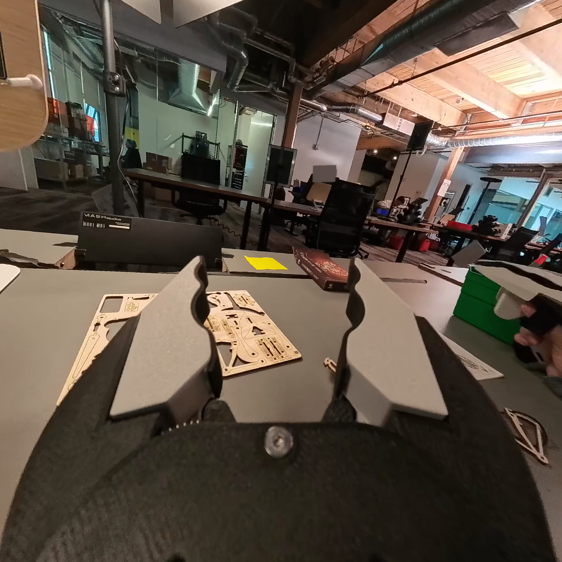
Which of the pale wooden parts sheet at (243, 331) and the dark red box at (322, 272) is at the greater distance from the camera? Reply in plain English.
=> The dark red box is further.
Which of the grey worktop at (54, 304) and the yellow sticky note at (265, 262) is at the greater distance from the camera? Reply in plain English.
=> The yellow sticky note is further.
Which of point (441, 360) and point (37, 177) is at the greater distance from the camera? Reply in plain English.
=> Point (37, 177) is further.
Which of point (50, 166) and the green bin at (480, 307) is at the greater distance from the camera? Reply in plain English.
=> Point (50, 166) is further.
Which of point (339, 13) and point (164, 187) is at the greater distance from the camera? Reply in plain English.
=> Point (339, 13) is further.
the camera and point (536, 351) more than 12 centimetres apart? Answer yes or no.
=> Yes.
